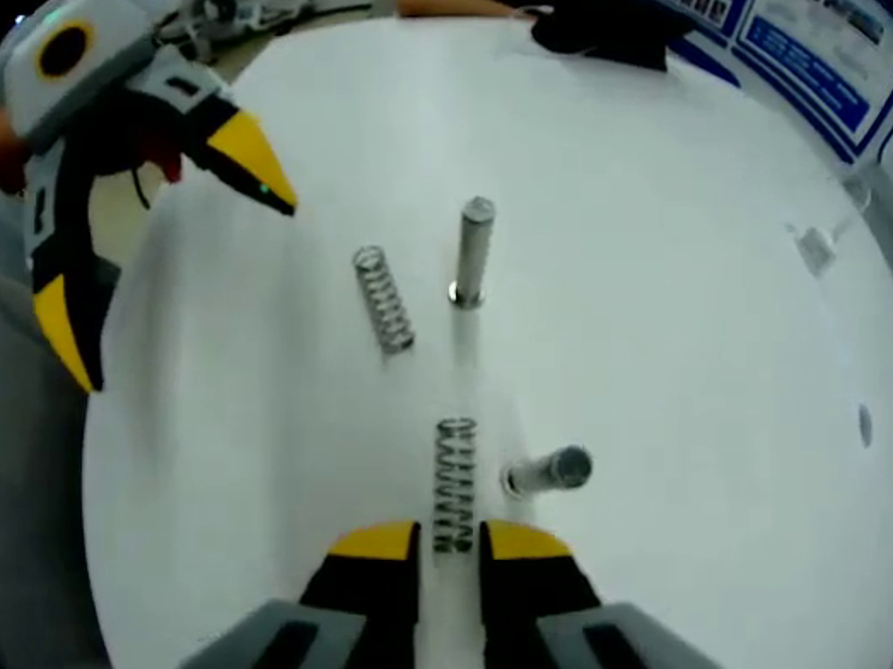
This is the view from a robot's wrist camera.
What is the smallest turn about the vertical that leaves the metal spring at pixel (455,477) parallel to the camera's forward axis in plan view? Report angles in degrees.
About 3 degrees
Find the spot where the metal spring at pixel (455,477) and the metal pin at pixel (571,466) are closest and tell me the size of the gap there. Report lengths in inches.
About 0.4in
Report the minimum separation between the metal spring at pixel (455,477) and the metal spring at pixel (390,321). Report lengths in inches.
About 1.3in
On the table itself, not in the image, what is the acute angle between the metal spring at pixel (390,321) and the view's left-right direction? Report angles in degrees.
About 69 degrees
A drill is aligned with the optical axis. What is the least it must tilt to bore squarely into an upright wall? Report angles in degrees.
About 64 degrees
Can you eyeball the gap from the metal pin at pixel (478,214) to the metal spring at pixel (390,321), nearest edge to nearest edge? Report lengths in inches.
About 0.9in
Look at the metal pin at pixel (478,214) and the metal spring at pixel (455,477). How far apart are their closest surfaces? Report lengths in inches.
About 2.0in
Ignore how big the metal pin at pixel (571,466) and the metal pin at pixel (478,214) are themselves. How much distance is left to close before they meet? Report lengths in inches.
About 2.8in
